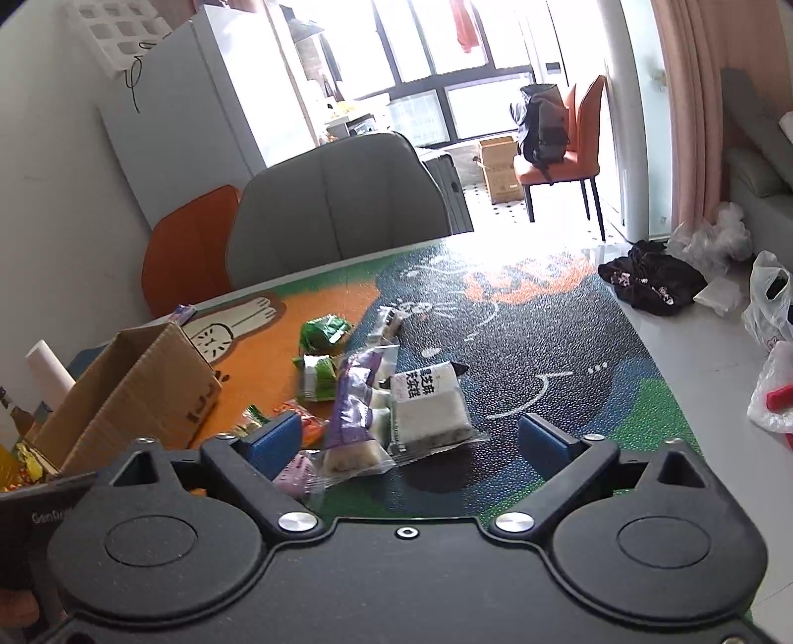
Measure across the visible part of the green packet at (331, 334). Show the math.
Actual size ~ 5.0 cm
Edges: (300, 334), (348, 334)
Size in the image = 348 - 300 = 48 px
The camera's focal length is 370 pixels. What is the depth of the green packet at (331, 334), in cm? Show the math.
Distance = focal length * actual size / size in the image = 370 * 5.0 / 48 = 38.5 cm
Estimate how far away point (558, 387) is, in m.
0.257
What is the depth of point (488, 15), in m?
2.117
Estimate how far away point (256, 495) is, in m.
0.063
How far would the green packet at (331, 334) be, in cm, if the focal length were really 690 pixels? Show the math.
Distance = focal length * actual size / size in the image = 690 * 5.0 / 48 = 71.9 cm
